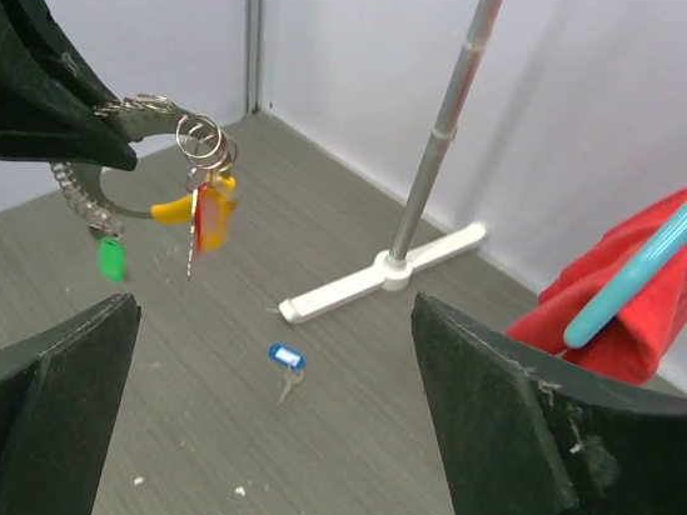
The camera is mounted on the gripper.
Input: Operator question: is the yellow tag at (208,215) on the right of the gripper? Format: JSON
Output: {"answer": false}
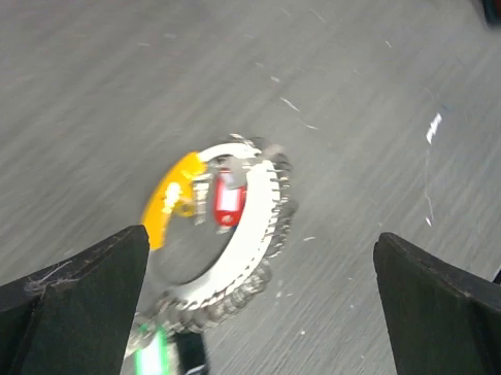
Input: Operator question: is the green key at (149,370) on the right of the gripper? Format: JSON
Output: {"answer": false}
